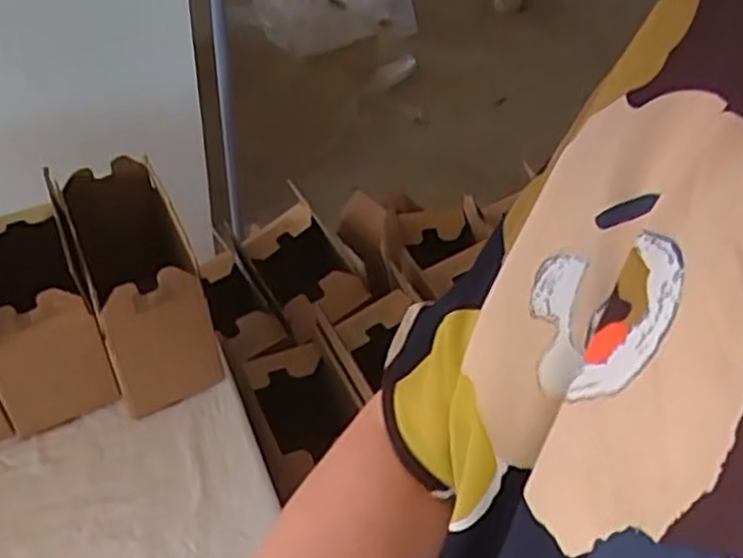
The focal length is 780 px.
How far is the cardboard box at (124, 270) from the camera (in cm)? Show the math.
Edges: (88, 168), (171, 405)
True size ≈ 27.2 cm
Size in pixels = √((171 − 88)² + (405 − 168)²) = 251 px
Depth = focal length × true size ÷ size in pixels = 780 × 27.2 ÷ 251 = 84.5 cm
